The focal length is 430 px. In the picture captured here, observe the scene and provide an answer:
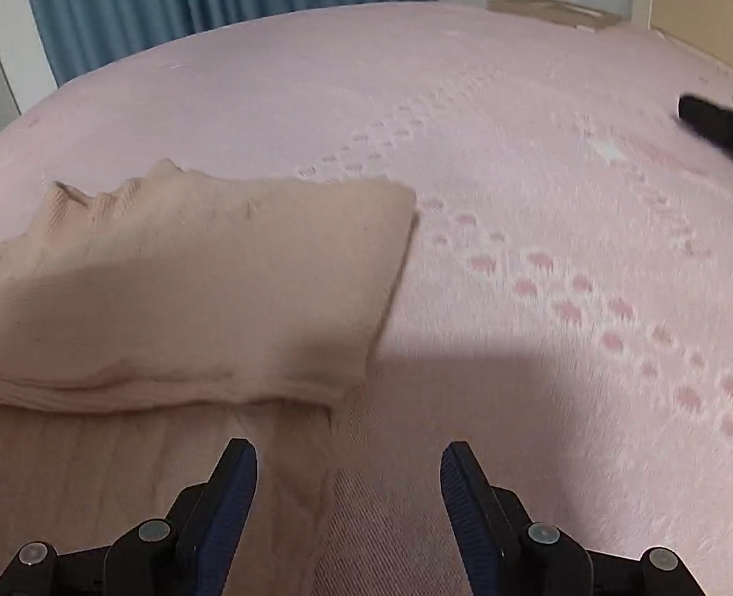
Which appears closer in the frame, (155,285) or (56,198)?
(155,285)

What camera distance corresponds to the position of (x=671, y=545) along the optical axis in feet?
0.337

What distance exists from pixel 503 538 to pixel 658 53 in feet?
3.819

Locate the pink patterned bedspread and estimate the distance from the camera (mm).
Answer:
(583, 231), 226 mm

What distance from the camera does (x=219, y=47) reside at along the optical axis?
78.5 centimetres

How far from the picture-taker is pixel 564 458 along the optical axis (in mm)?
133

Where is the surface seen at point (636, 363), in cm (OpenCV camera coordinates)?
(11.9, 2.6, 16.0)

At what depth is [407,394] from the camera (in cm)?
15.8

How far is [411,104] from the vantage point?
1.233 ft

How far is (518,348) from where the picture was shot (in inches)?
6.69

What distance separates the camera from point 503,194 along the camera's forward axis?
0.833ft

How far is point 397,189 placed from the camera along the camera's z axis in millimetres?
258

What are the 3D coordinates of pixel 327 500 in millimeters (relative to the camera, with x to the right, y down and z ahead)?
(-13, 66, 128)

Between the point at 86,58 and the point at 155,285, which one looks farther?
the point at 86,58

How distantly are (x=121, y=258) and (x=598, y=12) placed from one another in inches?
65.15

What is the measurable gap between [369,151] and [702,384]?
0.852 feet

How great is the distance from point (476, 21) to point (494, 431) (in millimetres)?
963

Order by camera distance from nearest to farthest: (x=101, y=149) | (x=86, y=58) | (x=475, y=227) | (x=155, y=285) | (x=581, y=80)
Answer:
(x=155, y=285) → (x=475, y=227) → (x=101, y=149) → (x=581, y=80) → (x=86, y=58)
